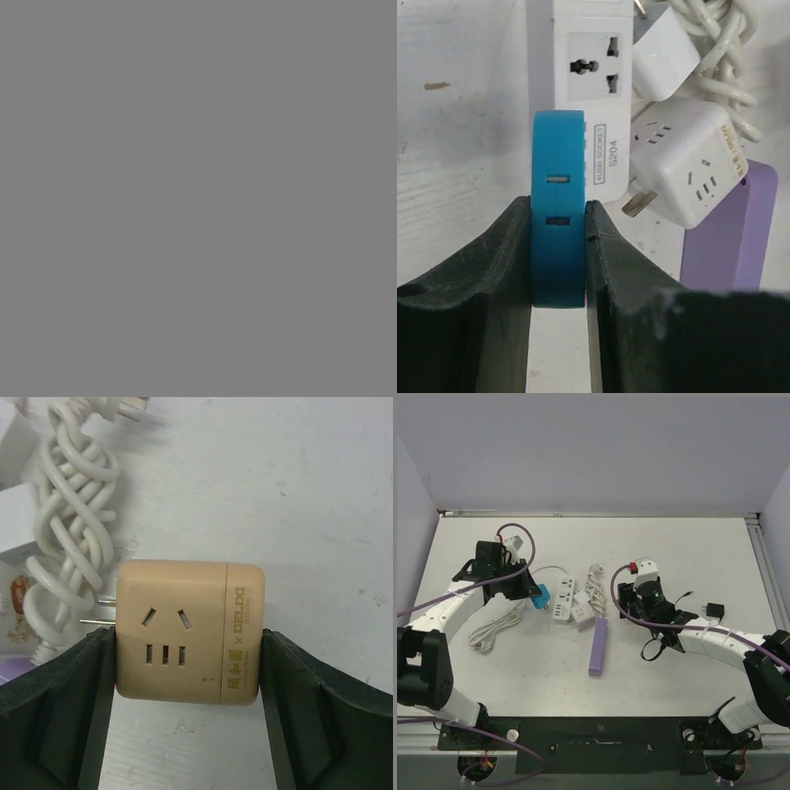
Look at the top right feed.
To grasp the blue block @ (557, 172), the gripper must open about 1.6 cm.
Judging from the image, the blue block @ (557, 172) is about 6.0 cm long.
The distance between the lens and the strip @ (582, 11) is 21.7 cm.
